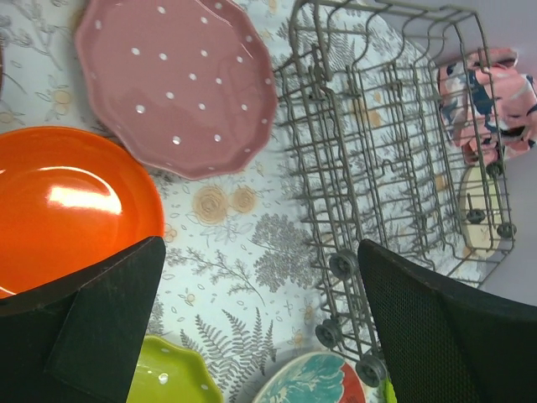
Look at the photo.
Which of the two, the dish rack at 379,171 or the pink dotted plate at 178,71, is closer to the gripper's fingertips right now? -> The pink dotted plate.
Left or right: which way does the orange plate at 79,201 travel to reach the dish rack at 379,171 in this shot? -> Right.
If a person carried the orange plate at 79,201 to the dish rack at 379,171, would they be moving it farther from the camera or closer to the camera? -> Farther.
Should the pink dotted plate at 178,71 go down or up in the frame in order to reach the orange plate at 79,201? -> Down.
